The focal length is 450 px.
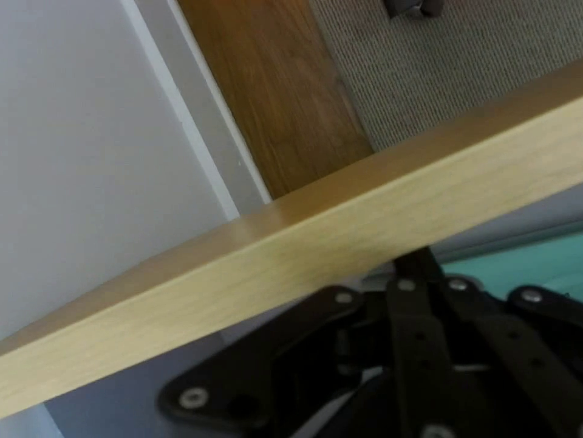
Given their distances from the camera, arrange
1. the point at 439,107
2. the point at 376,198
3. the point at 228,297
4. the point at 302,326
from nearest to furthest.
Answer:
the point at 302,326
the point at 376,198
the point at 228,297
the point at 439,107

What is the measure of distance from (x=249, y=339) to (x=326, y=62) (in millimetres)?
786

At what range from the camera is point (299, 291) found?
0.508ft

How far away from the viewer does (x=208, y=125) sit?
2.576 ft

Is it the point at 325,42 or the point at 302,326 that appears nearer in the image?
the point at 302,326

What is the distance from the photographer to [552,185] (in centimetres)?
12.8

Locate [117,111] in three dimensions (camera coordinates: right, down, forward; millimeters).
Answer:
(-228, -141, 604)

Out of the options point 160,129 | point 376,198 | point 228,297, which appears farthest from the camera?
point 160,129

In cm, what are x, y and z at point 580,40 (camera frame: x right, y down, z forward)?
(48.6, -30.0, 71.8)

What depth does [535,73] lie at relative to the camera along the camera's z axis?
74.2cm

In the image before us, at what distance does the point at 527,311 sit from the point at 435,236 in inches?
1.46

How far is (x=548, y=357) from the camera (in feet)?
0.28

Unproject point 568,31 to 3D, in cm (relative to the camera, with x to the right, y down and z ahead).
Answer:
(46.5, -31.4, 72.0)

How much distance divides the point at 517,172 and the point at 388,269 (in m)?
0.05

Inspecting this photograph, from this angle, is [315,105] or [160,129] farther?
[315,105]

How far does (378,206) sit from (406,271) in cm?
2.3

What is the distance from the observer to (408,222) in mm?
139

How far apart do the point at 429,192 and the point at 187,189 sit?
0.58m

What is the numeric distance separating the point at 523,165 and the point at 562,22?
2.538 ft

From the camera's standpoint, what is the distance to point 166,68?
2.406 ft

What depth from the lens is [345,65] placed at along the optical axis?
2.664 feet

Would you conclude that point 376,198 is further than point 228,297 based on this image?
No

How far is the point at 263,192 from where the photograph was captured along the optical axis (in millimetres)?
883
